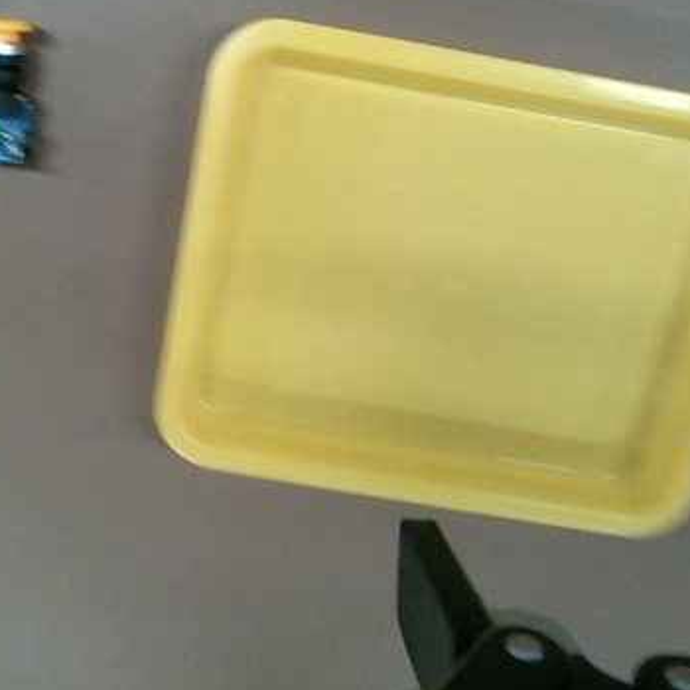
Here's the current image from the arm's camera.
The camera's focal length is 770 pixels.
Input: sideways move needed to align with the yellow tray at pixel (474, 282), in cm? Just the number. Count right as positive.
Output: 15.8
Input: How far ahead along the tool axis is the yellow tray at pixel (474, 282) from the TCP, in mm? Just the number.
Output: 300
